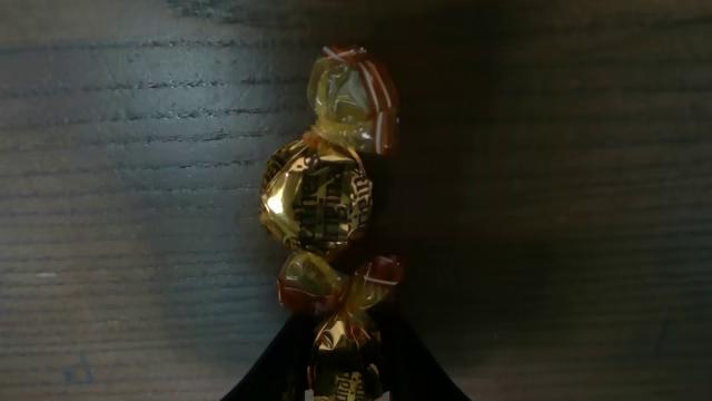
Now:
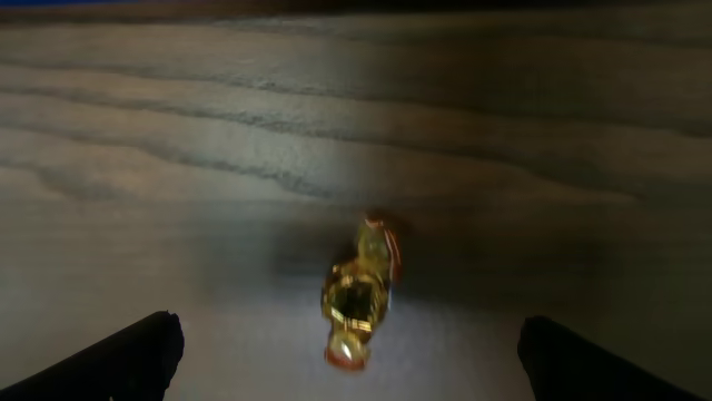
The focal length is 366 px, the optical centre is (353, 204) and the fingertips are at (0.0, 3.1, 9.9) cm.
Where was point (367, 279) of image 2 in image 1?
[335, 158]
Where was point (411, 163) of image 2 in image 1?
out of view
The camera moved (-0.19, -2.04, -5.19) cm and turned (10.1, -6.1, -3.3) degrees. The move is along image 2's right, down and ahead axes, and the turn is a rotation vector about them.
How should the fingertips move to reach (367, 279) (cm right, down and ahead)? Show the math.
Same point in image 1: (335, 158)
Lens distortion: small
Without the rotation = (335, 158) rotated by (-10.1, 6.1, 3.3) degrees = (375, 223)
Shift in y = 223 - 279 = -56 px
Pixels from centre = 223 - 204 = 19 px
Depth = (focal length × move down - pixels from centre × move ahead) / shift = (366 × (-2.04) - 19 × (-5.19)) / (-56) = (-746.64 - (-98.61)) / (-56) = -648.03 / (-56) = 11.6 cm
Right of the camera = (x - centre x) × depth / focal length = (367 - 353) × 11.6 / 366 = 0.4 cm
Down from the camera = (y - centre y) × depth / focal length = (279 - 204) × 11.6 / 366 = 2.4 cm
From the fingertips = (right, down, depth) - fingertips = (0.4, 2.4, 11.6) - (0.0, 3.1, 9.9) = (0.4, -0.7, 1.7) cm
If I closed now, would that point be between the fingertips? no
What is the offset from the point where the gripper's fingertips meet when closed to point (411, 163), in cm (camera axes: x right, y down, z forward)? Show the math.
Same point in image 1: out of view, so can't triangulate
Depth by eye ≈ 12.0 cm
Right of the camera = (x - centre x) × depth / focal length = (411 - 353) × 12.0 / 366 = 1.9 cm
Down from the camera = (y - centre y) × depth / focal length = (163 - 204) × 12.0 / 366 = -1.3 cm
From the fingertips = (right, down, depth) - fingertips = (1.9, -1.3, 12.0) - (0.0, 3.1, 9.9) = (1.9, -4.4, 2.1) cm
If I closed now, would that point be between the fingertips? no
